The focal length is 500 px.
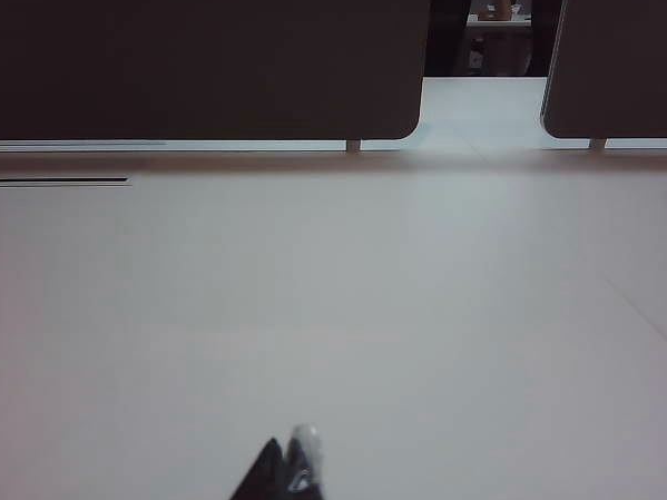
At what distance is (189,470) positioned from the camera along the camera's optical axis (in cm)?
28.1

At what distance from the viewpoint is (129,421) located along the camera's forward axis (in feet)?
1.03

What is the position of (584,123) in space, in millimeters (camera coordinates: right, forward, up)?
(399, 811, 202)

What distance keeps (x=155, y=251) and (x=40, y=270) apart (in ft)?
0.34

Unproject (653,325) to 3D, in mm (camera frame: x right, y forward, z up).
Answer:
(257, 408, -61)

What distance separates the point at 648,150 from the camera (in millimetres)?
848

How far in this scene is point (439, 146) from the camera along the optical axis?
863mm

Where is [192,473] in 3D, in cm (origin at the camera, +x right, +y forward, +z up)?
(-7.8, 28.0, -12.3)

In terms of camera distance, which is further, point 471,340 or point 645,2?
point 645,2

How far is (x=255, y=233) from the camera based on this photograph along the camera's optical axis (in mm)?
551

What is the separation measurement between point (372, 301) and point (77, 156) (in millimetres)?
589

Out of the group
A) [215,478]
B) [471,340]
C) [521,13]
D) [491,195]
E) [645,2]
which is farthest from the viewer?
[521,13]

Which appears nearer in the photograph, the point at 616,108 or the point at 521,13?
the point at 616,108

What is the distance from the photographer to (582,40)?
74.5 cm

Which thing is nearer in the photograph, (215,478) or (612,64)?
(215,478)

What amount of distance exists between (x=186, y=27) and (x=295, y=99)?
180mm

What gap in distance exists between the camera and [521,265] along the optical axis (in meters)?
0.49

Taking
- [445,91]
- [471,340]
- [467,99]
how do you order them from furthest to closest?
1. [445,91]
2. [467,99]
3. [471,340]

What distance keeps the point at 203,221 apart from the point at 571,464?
43.6cm

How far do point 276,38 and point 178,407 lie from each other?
0.57 metres

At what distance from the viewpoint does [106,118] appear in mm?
774

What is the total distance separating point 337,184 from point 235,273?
0.26m

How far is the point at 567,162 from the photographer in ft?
2.58
